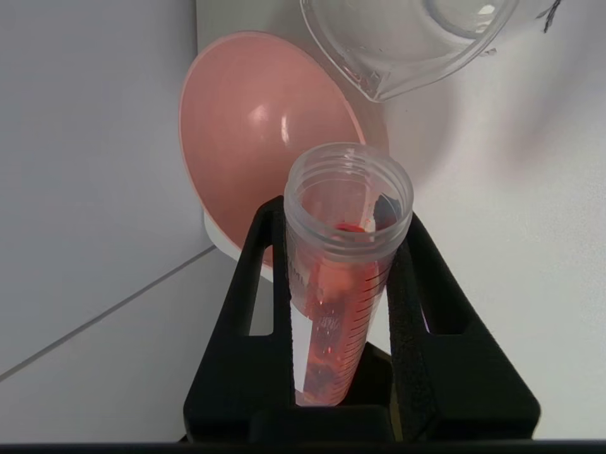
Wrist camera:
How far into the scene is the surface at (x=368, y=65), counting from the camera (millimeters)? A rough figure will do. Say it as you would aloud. One hundred fifty-eight millimetres.
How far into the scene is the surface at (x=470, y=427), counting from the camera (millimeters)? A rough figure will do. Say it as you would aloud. Sixty-four millimetres.
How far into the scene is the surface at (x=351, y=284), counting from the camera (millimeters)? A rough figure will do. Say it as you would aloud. One hundred eight millimetres.
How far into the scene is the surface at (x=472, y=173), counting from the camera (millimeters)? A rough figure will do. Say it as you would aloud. Two hundred fifty-three millimetres.
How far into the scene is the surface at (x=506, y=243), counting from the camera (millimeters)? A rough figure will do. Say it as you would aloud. Two hundred fifty-eight millimetres.
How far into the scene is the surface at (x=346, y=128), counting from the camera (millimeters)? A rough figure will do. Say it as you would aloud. Two hundred seventy-seven millimetres.
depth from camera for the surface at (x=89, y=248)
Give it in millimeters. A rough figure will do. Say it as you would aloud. Three hundred thirty-four millimetres.
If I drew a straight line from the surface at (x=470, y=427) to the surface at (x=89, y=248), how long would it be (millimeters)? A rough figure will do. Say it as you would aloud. Three hundred thirty-seven millimetres.
